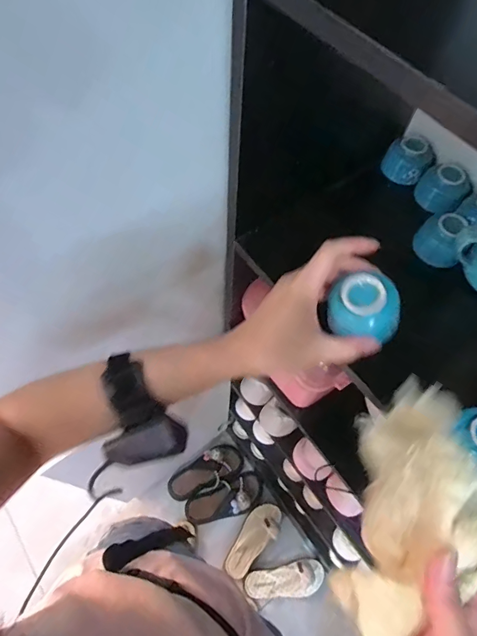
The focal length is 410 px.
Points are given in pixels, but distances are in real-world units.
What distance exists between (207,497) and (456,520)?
1.288 m

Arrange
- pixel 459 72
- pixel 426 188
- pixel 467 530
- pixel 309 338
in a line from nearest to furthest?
pixel 467 530, pixel 309 338, pixel 459 72, pixel 426 188

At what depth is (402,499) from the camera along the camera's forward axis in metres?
0.306

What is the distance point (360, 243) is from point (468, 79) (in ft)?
0.868

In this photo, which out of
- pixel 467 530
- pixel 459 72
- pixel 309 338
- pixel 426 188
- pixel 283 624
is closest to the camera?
pixel 467 530

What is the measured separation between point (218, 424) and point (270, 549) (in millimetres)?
433

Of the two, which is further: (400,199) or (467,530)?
(400,199)

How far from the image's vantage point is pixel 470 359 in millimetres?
536

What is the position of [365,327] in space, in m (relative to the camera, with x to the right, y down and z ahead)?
(0.111, 0.008, 0.360)

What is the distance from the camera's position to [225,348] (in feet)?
1.128

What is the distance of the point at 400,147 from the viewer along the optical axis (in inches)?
22.56

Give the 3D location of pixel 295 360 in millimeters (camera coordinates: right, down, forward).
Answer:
(49, 37, 352)

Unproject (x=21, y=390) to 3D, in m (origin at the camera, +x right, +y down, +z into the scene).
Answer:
(-0.190, 0.064, 0.360)

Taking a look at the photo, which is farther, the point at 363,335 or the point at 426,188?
the point at 426,188

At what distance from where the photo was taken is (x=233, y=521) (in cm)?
139.6

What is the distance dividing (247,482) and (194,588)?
1.036 m

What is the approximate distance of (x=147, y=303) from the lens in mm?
563

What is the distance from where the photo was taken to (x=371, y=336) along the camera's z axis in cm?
36.1

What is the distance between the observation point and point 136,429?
351 millimetres

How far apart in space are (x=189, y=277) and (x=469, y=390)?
0.401m

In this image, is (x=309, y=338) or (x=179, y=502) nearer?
(x=309, y=338)

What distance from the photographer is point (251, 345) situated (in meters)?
0.340

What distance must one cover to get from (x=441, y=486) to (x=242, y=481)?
1.184 meters
